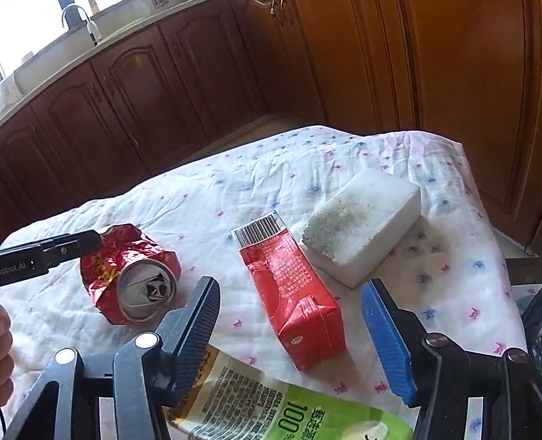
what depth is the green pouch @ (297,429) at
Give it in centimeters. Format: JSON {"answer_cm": 11}
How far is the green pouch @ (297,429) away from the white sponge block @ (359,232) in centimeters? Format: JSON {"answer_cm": 12}
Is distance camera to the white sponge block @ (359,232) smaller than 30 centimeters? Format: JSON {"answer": true}
